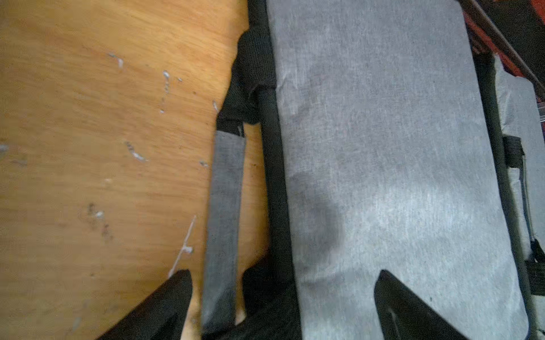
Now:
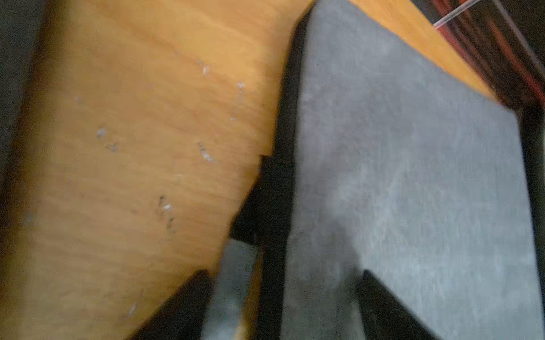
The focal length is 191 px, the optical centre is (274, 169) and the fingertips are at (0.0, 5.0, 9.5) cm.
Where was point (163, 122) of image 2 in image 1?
[78, 126]
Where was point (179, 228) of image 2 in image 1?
[118, 233]
